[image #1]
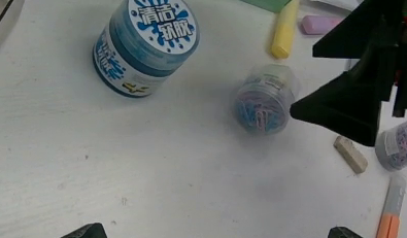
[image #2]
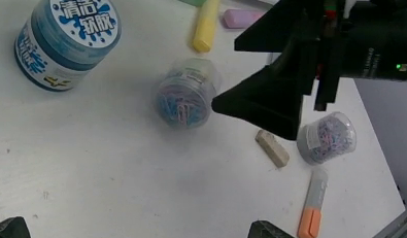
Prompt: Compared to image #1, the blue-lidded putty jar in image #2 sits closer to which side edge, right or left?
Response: left

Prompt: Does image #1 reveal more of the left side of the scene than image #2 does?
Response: yes

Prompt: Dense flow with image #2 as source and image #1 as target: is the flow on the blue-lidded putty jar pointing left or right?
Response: right

